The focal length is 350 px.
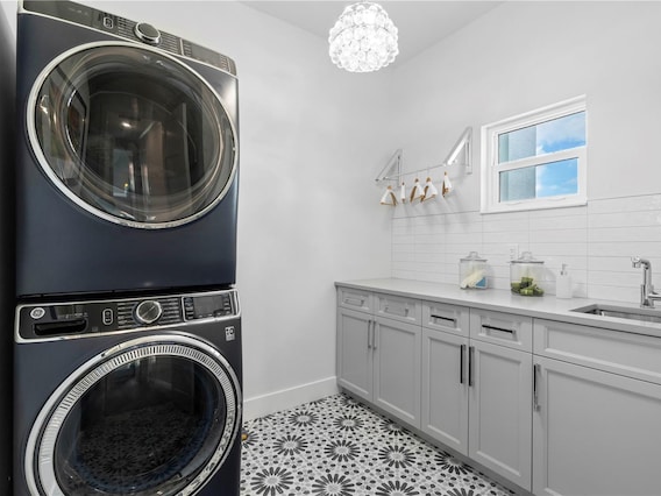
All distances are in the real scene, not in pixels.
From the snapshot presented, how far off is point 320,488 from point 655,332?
5.10ft

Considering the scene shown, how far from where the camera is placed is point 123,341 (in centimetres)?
101

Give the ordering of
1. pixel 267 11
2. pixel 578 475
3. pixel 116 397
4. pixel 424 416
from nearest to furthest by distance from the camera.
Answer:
pixel 116 397
pixel 578 475
pixel 424 416
pixel 267 11

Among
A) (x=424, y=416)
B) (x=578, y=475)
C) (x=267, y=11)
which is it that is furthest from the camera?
(x=267, y=11)

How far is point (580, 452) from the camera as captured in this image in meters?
1.43

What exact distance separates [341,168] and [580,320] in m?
1.95

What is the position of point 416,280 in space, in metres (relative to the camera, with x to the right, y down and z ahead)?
(0.72, 0.27, 2.91)

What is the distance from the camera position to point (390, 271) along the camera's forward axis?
3.14 metres

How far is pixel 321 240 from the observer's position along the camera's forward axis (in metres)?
2.73

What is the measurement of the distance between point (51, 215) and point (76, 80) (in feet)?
1.30

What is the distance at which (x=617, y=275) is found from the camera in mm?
1824

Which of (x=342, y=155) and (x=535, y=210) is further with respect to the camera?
(x=342, y=155)

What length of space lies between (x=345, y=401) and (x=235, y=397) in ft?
5.36

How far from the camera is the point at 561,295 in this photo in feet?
6.34

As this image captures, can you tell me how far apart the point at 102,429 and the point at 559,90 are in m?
2.74

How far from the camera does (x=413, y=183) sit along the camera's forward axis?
2.97 m

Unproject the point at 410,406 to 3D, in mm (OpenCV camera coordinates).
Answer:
(491, 978, 2139)

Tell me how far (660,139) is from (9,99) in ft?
8.94

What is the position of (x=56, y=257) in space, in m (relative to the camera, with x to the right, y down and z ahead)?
(-0.76, 0.03, 0.98)

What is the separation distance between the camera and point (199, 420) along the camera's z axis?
118 centimetres

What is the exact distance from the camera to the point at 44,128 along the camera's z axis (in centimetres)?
96

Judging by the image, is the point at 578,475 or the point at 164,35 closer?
the point at 164,35

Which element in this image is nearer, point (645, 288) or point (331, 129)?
point (645, 288)
